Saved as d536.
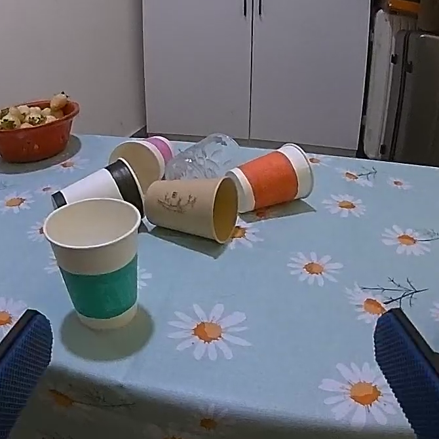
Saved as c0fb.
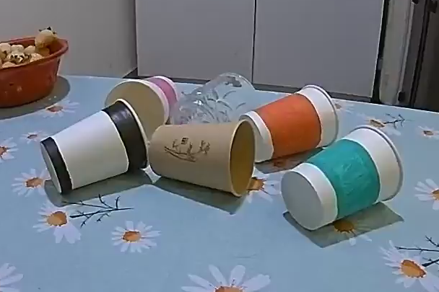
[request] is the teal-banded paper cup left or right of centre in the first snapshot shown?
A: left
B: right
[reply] A
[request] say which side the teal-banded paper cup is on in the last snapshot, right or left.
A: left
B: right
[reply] B
